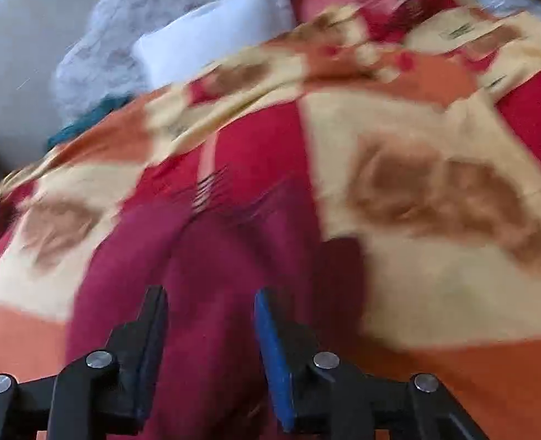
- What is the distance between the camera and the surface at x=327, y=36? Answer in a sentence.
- The range from the camera to the surface at x=327, y=36 is 60.6cm.
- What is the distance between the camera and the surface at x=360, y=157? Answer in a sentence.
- The range from the camera to the surface at x=360, y=157 is 32.4cm.
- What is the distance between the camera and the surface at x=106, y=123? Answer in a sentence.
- The range from the camera to the surface at x=106, y=123 is 52.5cm.
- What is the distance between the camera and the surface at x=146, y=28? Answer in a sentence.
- The range from the camera to the surface at x=146, y=28 is 75.4cm.
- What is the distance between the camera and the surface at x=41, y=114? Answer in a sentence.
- The range from the camera to the surface at x=41, y=114 is 126.5cm.
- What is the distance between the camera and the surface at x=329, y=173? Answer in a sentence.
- The range from the camera to the surface at x=329, y=173 is 31.9cm.
